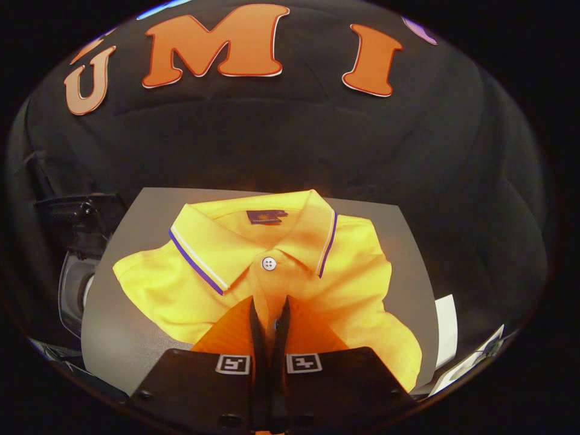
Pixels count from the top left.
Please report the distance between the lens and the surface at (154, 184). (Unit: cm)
64 cm
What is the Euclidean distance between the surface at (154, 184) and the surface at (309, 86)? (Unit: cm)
68 cm
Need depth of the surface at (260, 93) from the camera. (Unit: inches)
17 in
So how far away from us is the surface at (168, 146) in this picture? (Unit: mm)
522 mm
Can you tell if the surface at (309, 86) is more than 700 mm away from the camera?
no
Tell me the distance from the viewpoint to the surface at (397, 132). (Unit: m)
0.53 m
